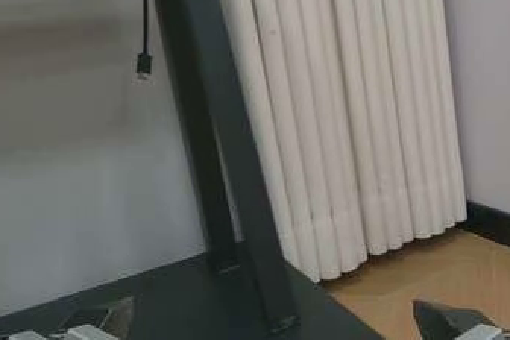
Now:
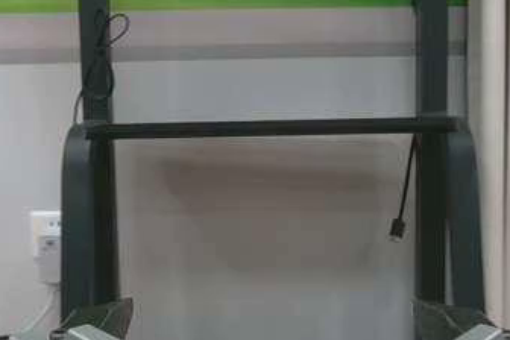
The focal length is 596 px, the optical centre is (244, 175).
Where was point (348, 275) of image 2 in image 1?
[110, 138]
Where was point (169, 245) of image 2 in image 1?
out of view
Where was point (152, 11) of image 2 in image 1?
out of view
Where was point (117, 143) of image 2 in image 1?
out of view
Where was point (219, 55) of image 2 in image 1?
out of view
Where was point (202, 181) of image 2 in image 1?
out of view
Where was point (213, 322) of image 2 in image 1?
out of view
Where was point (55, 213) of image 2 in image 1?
out of view
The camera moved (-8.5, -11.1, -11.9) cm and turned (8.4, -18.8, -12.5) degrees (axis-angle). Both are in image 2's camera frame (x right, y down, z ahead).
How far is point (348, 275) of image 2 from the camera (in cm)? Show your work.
Same point in image 1: (110, 138)
Lens distortion: small
Without the rotation = (110, 138) rotated by (-8.4, 18.8, 12.5) degrees = (308, 219)
Shift in y = 219 - 275 = -56 px
Pixels from centre = 219 - 175 = 44 px
Depth = (focal length × move down - pixels from centre × move ahead) / shift = (596 × (-11.1) - 44 × (-11.9)) / (-56) = (-6615.6 - (-523.6)) / (-56) = -6092 / (-56) = 108.8 cm
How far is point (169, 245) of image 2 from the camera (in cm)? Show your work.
Same point in image 1: out of view, so can't triangulate
Estimated depth ≈ 107.0 cm
